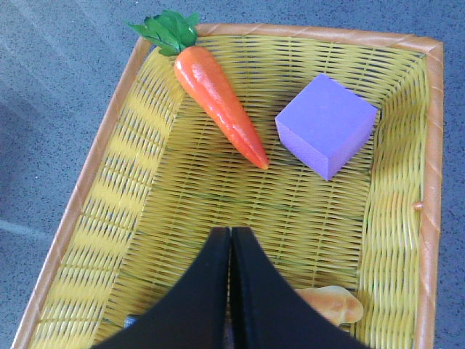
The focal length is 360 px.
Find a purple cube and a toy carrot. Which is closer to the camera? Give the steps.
Purple cube: pixel (325, 125), depth ≈ 29.9 cm
Toy carrot: pixel (199, 73), depth ≈ 34.3 cm
Comparison: 29.9 < 34.3
Closer: purple cube
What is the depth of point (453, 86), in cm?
36.5
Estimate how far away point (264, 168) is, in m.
0.35
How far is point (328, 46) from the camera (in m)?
0.34
